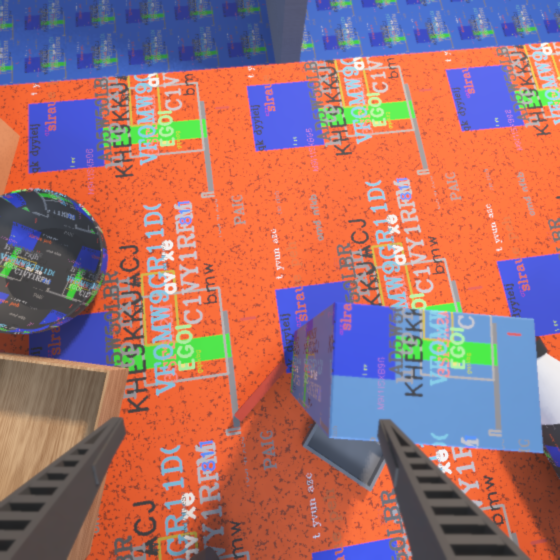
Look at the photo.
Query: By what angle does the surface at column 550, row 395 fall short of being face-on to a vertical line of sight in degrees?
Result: 46
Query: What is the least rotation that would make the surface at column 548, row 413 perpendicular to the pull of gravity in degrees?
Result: 54
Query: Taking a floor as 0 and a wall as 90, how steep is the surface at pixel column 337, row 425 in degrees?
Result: 0
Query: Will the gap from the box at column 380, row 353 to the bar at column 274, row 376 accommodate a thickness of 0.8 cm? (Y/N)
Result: N.
